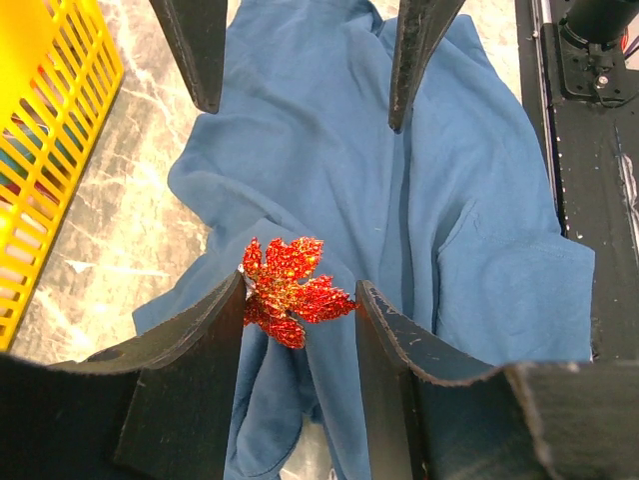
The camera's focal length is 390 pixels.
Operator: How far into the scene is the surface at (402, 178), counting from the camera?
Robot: 37.7cm
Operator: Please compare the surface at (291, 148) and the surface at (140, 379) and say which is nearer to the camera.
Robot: The surface at (140, 379)
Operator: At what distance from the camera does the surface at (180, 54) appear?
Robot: 15.0cm
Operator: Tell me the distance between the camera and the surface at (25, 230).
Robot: 32.2cm
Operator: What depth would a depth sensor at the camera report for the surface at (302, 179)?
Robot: 38.8cm
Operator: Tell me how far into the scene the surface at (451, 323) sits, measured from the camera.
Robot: 31.5cm
